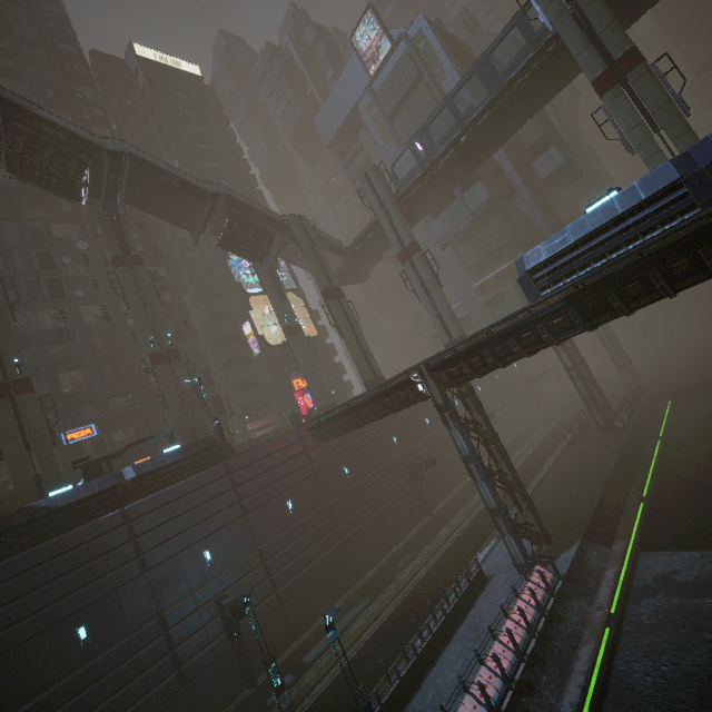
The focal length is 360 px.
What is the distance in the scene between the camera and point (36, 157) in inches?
946

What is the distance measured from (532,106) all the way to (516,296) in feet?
56.9

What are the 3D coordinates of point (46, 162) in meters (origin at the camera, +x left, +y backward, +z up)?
(21.12, -24.27, 13.16)

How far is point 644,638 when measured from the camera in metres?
13.5

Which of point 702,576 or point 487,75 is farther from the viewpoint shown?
point 487,75

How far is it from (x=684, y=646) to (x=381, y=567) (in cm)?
1806

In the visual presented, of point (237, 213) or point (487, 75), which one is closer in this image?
point (487, 75)

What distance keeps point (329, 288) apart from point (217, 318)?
1830 centimetres

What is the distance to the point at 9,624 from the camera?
622 inches

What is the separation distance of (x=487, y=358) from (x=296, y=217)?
24.2 m

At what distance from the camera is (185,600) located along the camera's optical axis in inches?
779

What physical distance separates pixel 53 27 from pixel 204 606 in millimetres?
61715

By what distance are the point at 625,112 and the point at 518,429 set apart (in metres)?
36.8

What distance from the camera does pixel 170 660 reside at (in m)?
18.5

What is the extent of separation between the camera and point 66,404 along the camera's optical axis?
95.6 feet

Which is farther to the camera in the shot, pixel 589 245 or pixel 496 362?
pixel 496 362

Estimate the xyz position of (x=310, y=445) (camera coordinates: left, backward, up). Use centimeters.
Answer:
(357, -2820, -709)

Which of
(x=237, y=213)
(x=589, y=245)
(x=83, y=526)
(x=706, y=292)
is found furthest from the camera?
(x=706, y=292)

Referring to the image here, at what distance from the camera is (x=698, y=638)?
496 inches

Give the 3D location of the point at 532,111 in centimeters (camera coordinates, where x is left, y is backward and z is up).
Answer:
(-1362, -2750, 1886)

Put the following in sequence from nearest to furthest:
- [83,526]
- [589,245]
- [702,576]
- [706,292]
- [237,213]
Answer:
[589,245] < [702,576] < [83,526] < [237,213] < [706,292]

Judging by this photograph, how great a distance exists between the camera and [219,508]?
2258 cm

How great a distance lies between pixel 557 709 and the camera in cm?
1170
